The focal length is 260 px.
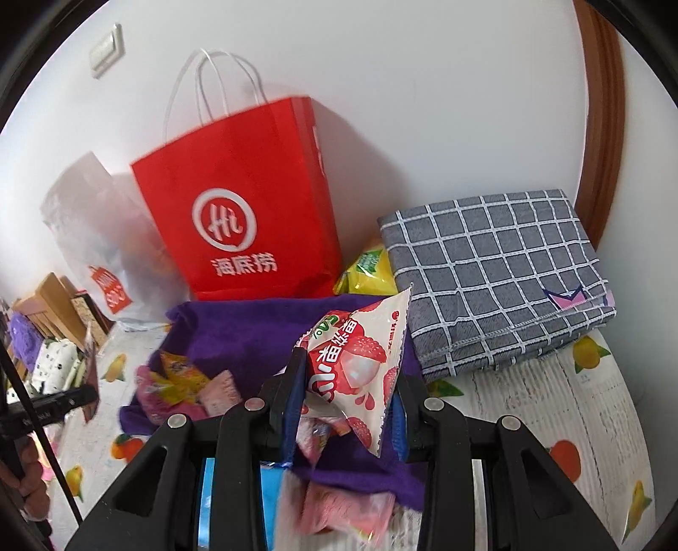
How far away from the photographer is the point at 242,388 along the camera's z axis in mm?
275

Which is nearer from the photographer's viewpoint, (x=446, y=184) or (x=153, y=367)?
(x=153, y=367)

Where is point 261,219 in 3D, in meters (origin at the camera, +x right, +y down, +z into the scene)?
(-0.092, -0.076, 0.273)

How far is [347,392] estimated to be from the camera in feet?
0.32

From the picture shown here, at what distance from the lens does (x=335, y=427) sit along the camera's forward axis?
19.6 cm

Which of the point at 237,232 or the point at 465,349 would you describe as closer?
the point at 465,349

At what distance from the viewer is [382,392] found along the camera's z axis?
8.9cm

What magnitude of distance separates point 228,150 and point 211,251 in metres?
0.14

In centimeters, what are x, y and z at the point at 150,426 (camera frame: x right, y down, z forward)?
(-22.1, 15.7, 20.4)

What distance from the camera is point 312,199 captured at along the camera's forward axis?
263mm

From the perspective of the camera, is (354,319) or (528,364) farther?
(528,364)

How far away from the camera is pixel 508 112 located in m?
0.26

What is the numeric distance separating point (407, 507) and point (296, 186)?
320mm

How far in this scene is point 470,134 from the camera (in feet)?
0.95

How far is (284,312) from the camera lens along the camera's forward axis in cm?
33.5

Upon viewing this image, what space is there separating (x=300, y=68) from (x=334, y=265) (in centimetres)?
27.0

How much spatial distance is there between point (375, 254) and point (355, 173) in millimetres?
118

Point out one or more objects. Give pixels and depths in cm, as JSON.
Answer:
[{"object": "red bag", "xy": [242, 212], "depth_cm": 26.7}, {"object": "white lychee snack pouch", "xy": [360, 360], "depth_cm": 10.1}, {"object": "yellow packet", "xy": [369, 271], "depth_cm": 33.2}, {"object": "folded grey checked cloth", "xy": [500, 271], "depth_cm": 29.3}, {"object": "purple towel", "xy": [237, 335], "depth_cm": 34.1}]
